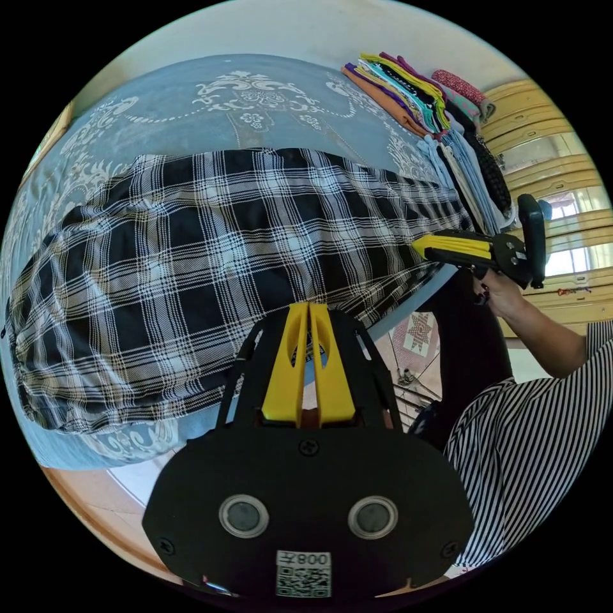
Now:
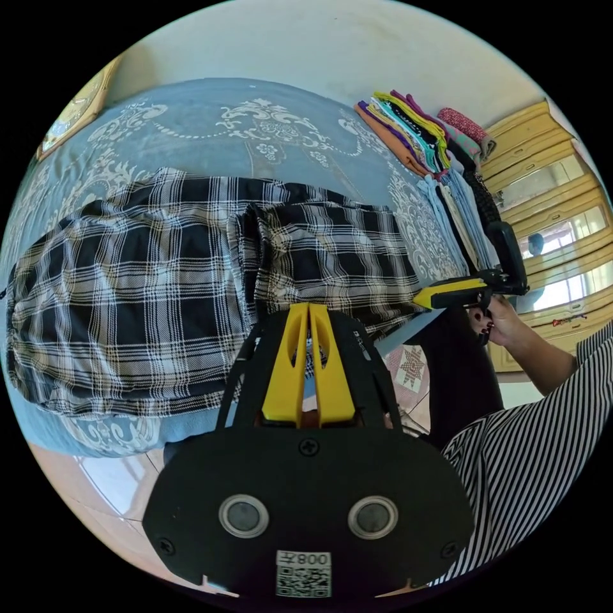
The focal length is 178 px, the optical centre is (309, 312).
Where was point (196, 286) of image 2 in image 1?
[193, 274]
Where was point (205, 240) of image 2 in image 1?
[196, 222]
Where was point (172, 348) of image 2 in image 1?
[178, 345]
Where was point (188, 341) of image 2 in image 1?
[194, 335]
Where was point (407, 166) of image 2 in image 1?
[404, 126]
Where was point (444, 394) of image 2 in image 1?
[454, 360]
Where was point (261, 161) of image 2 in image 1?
[247, 130]
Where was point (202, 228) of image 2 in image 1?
[190, 211]
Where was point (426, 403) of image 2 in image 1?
[436, 366]
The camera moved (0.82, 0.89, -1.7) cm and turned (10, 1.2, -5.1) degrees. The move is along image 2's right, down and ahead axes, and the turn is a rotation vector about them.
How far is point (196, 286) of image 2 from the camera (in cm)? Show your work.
Same point in image 1: (193, 274)
Lens distortion: too large to triangulate
Estimated depth ≈ 21.2 cm
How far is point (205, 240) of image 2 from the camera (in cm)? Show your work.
Same point in image 1: (196, 222)
Lens distortion: too large to triangulate
Estimated depth ≈ 22.5 cm
